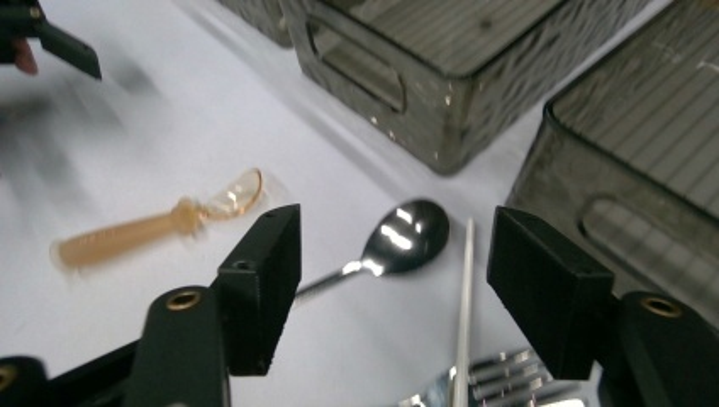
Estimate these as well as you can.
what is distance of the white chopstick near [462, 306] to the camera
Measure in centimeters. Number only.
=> 18.1
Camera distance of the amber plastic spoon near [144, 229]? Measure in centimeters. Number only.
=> 21.8
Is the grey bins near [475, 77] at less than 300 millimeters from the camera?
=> Yes.
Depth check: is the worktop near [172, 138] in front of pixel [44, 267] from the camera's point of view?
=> No.
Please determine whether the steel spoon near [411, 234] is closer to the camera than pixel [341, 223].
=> Yes.
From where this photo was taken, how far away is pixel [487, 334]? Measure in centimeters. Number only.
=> 17.3
